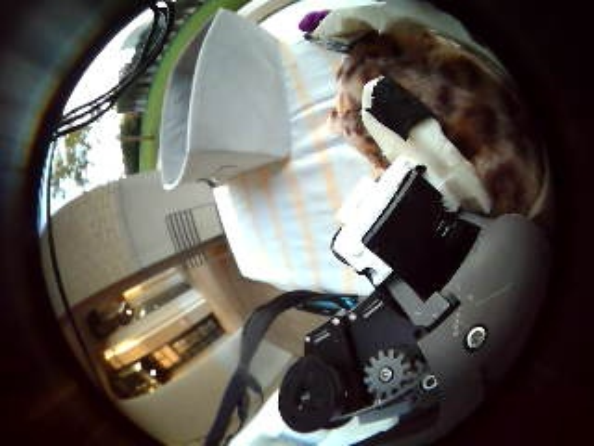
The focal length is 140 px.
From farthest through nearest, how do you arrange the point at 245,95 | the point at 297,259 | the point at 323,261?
1. the point at 297,259
2. the point at 323,261
3. the point at 245,95

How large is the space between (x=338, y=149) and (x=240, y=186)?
23.4 cm

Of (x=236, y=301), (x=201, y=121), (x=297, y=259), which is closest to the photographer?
(x=201, y=121)

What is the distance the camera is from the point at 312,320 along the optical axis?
1.528 metres

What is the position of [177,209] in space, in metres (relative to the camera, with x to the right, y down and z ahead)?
(-1.095, -0.096, 1.059)

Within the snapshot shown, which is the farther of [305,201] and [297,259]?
[297,259]

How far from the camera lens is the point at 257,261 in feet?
1.176

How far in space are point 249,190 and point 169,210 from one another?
1.250 m

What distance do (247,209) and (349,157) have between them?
243 millimetres

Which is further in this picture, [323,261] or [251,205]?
[251,205]

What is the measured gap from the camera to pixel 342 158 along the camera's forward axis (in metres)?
0.183

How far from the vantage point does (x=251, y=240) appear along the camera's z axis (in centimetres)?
34.6

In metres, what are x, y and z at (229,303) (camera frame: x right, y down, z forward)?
(-1.728, 2.191, 3.112)

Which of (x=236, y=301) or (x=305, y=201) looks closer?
(x=305, y=201)

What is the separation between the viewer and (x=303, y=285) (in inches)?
11.46

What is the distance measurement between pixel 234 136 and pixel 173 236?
50.76 inches

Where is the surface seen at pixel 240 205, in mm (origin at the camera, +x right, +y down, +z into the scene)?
(-136, -35, 333)

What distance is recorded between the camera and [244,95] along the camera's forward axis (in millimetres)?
134

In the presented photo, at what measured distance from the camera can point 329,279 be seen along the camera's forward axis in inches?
9.88

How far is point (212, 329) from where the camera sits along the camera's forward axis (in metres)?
4.165

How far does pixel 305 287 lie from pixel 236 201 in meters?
0.261

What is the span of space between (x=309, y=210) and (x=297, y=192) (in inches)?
1.44

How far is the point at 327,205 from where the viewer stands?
215 mm
